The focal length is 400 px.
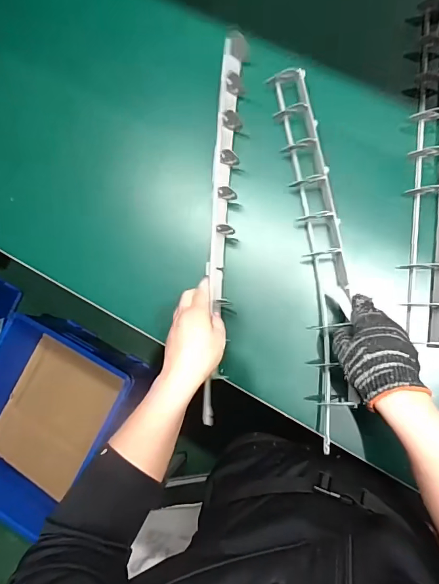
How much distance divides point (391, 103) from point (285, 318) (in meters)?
0.301

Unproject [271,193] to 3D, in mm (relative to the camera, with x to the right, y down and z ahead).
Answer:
(72, -132, 557)

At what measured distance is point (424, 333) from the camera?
0.492 metres

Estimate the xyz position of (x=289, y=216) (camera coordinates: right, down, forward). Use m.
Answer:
(0.095, -0.100, 0.554)

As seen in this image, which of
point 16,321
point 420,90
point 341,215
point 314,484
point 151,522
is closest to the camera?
point 314,484

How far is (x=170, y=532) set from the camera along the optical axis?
0.686 meters

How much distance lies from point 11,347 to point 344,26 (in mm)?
1189

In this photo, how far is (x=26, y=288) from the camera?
4.907ft

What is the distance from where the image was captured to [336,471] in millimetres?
440

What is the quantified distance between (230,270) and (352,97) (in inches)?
10.69

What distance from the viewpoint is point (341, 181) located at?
58.3 centimetres

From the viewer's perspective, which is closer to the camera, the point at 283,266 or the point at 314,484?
the point at 314,484

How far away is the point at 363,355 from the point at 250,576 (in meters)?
0.238

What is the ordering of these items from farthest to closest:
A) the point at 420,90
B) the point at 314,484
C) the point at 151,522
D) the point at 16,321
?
the point at 16,321, the point at 151,522, the point at 420,90, the point at 314,484

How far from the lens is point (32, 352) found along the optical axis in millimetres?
1336

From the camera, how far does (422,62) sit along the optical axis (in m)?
0.522

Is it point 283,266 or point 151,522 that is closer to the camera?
point 283,266

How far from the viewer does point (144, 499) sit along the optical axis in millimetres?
390

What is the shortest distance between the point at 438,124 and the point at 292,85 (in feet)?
0.618

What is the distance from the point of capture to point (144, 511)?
0.393 meters

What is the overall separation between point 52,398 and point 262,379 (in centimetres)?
114.0

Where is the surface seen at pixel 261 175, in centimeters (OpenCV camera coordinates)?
(5.8, -15.4, 55.7)

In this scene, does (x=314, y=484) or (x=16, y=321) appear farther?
(x=16, y=321)
